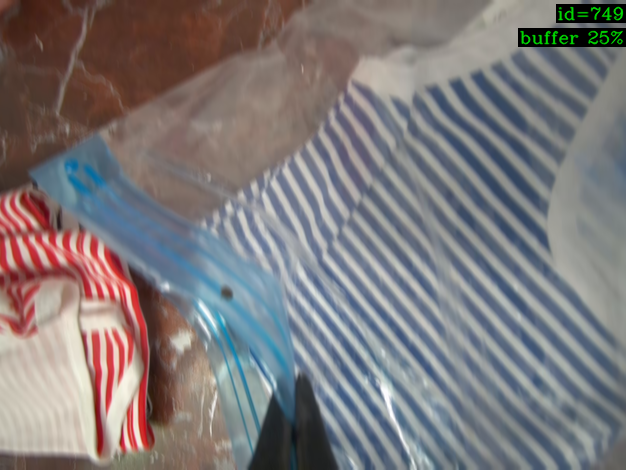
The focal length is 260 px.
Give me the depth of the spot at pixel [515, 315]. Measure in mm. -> 146
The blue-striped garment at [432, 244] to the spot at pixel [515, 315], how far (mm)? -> 52
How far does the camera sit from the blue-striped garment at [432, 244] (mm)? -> 154
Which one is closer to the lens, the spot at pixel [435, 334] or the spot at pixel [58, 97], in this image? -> spot at pixel [435, 334]
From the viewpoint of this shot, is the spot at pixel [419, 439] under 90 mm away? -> No.
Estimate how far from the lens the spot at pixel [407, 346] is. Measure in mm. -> 157
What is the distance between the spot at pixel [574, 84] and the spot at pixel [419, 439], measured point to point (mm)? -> 191
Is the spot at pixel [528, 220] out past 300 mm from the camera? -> No.
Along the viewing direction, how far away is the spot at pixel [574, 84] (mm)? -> 140
